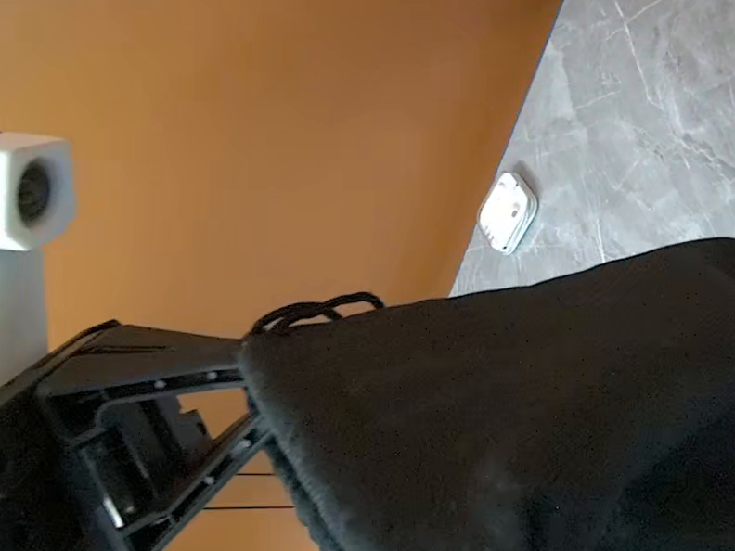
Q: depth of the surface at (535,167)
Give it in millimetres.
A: around 553 mm
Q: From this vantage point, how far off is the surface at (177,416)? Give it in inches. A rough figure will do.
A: around 10 in
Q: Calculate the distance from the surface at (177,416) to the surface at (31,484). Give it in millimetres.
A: around 44 mm
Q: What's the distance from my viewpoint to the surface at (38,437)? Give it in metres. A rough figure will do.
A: around 0.23 m
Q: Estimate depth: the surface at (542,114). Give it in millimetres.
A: around 556 mm
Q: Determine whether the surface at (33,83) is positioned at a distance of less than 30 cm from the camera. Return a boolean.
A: false
